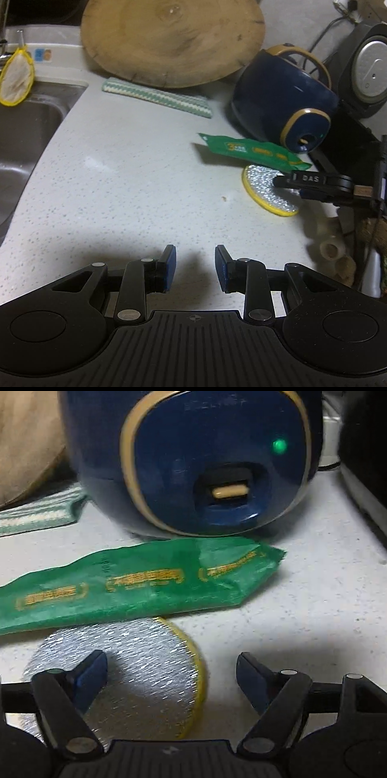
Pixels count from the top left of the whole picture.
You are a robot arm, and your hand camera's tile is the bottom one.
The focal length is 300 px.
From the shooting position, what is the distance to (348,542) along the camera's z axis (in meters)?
0.236

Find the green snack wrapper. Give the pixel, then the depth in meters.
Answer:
[109, 591], 0.166 meters

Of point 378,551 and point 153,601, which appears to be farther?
point 378,551

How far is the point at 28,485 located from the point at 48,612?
0.773ft

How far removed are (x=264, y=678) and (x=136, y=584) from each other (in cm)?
9.4

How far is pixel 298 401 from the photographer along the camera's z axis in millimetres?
141

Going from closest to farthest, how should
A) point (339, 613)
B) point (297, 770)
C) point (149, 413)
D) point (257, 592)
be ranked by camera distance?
point (297, 770) < point (149, 413) < point (339, 613) < point (257, 592)

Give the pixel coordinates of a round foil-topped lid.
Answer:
(142,675)

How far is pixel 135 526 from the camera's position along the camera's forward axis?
0.692 ft

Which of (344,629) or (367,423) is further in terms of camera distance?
(367,423)

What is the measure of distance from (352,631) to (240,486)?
0.377 ft

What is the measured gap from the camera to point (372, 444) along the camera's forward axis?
197 mm

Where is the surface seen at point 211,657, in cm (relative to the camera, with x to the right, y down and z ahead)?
(1.1, 4.3, 17.2)

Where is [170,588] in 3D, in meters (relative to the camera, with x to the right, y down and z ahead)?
(-0.013, 0.002, 0.174)

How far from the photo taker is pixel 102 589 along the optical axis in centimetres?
16.5

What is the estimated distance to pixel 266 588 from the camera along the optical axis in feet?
0.682

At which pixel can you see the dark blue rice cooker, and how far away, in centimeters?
[189, 426], 13.9 centimeters

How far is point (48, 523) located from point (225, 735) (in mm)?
275

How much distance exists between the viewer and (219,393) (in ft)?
0.424

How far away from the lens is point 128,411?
0.141 m
